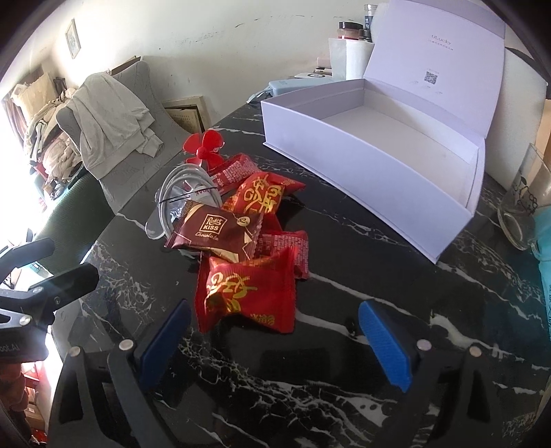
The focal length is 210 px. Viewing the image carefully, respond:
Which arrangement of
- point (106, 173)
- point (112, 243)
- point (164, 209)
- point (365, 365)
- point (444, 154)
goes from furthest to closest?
point (106, 173) → point (444, 154) → point (112, 243) → point (164, 209) → point (365, 365)

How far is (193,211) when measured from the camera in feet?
0.50

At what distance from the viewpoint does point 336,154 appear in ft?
0.54

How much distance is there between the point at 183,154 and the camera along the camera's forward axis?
9.98 inches

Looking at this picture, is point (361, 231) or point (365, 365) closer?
point (365, 365)

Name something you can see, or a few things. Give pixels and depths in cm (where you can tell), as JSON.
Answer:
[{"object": "red fan blade", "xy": [205, 148], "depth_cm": 20.7}, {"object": "glass mug", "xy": [520, 206]}, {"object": "brown chocolate packet", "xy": [215, 231], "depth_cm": 13.9}, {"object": "open lavender box", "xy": [378, 165], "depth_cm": 13.5}, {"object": "black marble table", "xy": [344, 303], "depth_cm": 13.1}, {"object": "coiled white cable", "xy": [179, 193]}]

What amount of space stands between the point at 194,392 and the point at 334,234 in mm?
154

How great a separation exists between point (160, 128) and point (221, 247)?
84.1 centimetres

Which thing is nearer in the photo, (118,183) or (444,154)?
(444,154)

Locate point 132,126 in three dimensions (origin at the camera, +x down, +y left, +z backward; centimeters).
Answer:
(-42.2, 53.6, -58.3)

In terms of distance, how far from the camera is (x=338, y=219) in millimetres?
169

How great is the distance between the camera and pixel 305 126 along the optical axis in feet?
0.56

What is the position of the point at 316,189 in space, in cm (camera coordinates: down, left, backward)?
(-4.5, -4.0, -19.1)

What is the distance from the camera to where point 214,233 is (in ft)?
0.45

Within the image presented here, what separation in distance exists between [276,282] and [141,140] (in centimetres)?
83.4

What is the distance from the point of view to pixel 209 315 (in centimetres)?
11.5

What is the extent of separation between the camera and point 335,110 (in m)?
0.27

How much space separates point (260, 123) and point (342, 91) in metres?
0.14
